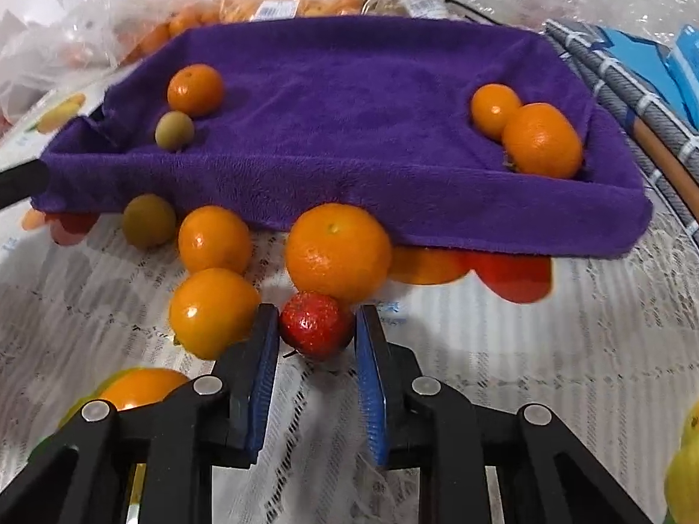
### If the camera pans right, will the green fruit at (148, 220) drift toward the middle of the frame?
no

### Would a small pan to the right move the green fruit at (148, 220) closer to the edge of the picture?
yes

